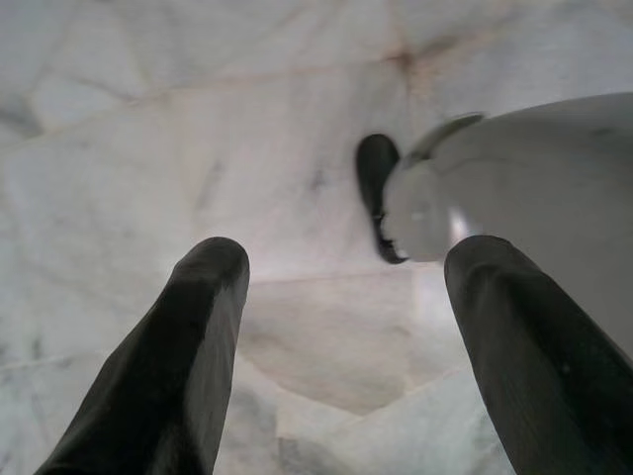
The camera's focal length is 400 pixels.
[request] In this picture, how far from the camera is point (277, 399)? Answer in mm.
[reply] ~676 mm.
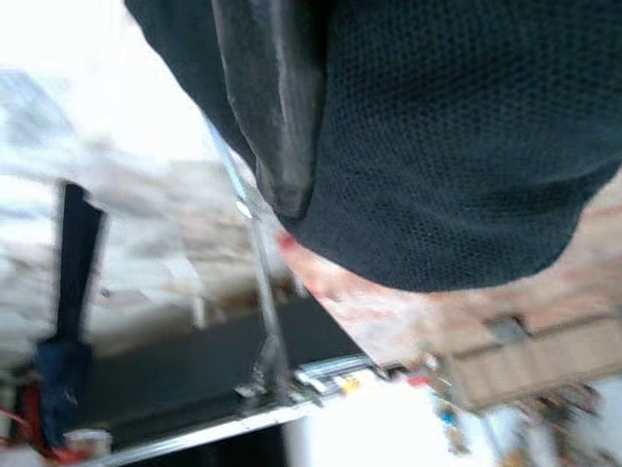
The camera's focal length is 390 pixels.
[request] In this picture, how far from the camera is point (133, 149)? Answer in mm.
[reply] ~1142 mm.
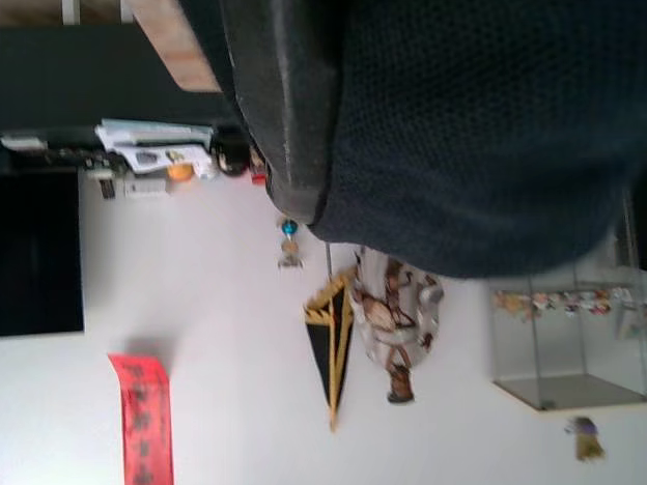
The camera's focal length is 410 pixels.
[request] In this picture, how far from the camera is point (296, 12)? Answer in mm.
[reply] ~65 mm.
